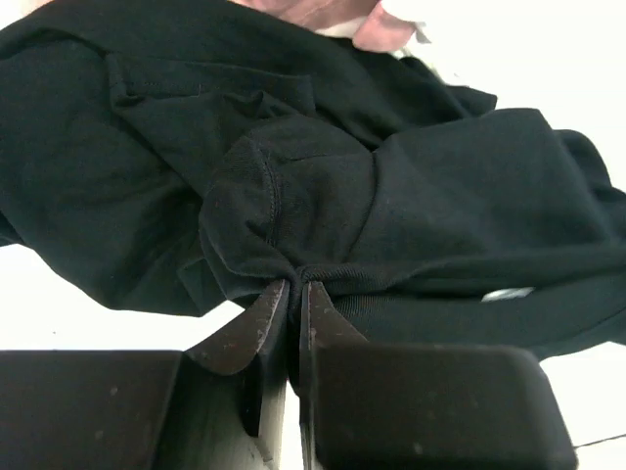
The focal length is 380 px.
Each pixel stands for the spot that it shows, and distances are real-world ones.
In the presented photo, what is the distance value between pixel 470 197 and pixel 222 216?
14.0cm

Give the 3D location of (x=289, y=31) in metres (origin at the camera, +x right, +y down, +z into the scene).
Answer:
(-0.012, -0.121, 0.220)

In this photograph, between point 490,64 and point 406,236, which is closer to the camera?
point 406,236

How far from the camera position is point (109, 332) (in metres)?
0.226

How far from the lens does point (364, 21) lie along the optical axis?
239 mm

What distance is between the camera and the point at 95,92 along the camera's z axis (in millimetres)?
196

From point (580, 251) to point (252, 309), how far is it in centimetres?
19.1

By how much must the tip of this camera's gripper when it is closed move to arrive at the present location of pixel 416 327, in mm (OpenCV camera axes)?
(51, 20, 14)

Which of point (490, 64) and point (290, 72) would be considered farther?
point (490, 64)

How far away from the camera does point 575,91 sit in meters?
0.364

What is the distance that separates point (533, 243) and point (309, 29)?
19.0 cm

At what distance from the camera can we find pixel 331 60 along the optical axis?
0.229 metres

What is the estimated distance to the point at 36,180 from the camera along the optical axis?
188 millimetres

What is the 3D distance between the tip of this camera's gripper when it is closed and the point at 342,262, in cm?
2.7

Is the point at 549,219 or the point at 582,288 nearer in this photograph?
the point at 582,288

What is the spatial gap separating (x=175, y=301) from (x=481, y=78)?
30.5 cm

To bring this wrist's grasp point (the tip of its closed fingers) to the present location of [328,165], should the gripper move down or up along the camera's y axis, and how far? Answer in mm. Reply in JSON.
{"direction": "up", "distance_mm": 52}

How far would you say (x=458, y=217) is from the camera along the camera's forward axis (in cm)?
20.0

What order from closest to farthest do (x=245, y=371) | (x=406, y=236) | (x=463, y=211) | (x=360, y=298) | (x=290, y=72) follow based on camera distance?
1. (x=245, y=371)
2. (x=360, y=298)
3. (x=406, y=236)
4. (x=463, y=211)
5. (x=290, y=72)

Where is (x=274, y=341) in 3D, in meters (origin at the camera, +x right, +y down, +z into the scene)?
(-0.008, 0.024, 0.093)

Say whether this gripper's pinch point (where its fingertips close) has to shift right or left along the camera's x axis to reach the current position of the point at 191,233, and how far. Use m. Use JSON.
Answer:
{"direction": "left", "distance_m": 0.061}

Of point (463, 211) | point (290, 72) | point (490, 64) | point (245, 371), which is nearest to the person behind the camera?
point (245, 371)

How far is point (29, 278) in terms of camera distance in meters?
0.214

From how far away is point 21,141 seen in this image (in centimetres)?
18.4

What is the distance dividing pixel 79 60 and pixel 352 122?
151 mm

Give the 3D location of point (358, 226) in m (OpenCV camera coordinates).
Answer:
(0.022, -0.006, 0.172)

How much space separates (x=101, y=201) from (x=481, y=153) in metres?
0.213
